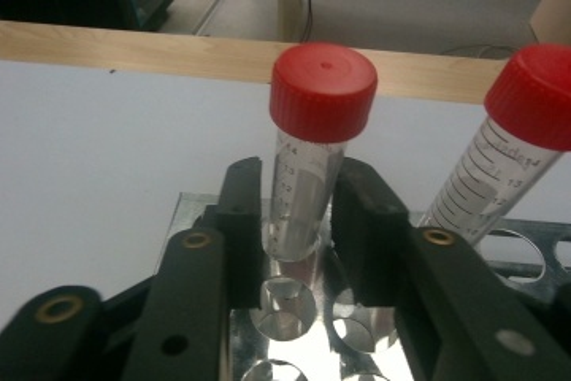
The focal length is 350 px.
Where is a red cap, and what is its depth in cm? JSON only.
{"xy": [546, 99], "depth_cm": 6.1}
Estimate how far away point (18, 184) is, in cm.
22.2
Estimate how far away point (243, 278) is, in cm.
7.4
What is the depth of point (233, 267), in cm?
7.4
